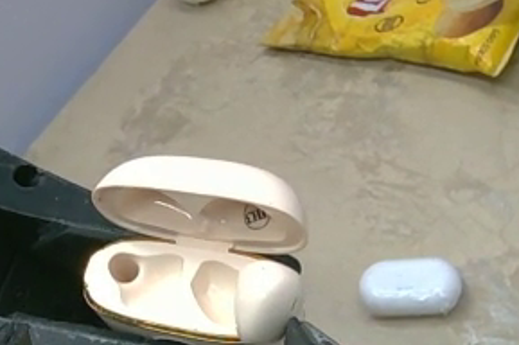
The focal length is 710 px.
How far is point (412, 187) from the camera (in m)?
0.54
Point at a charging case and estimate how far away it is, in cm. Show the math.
Position in the image: (196, 281)
Edges: (176, 338), (217, 161)
Apparent size = sqrt((217 - 176)**2 + (338 - 161)**2) = 182 px
Physical size ~ 4.2 cm
Distance from the camera = focal length * physical size / apparent size = 710 * 4.2 / 182 = 16.4 cm
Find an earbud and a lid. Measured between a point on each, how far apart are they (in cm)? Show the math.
Earbud: at (268, 290), depth ~ 15.1 cm
Lid: at (241, 205), depth ~ 16.0 cm
Offset across the image ~ 1.9 cm
Depth offset = 16.0 - 15.1 = 0.9 cm
Total distance = sqrt(offset across the image**2 + depth offset**2) = sqrt(1.9**2 + 0.9**2) = 2.1 cm
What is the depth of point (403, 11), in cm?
59.6
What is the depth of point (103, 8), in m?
0.84
